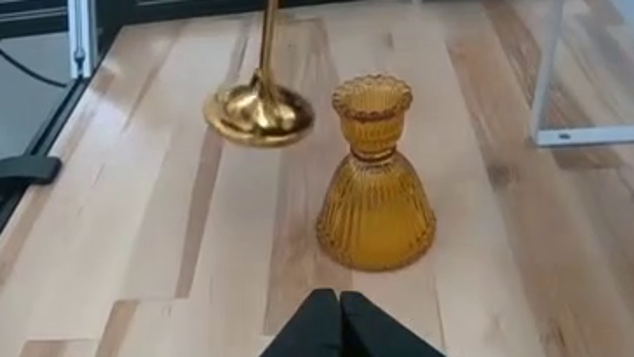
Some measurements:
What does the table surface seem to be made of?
It seems to be made of light wood with darker streaks.
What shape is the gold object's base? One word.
Round
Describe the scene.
A ribbed amber glass piece with a scalloped rim stands on a wooden surface, next to a shiny gold object with a thin stem and a round base. A white metal frame is partly visible on the right, and dark frame parts are on the left. Dark gripper tips show at the bottom edge.
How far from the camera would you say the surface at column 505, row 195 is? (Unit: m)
approx. 0.344 metres
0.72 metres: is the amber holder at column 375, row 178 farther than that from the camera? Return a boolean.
false
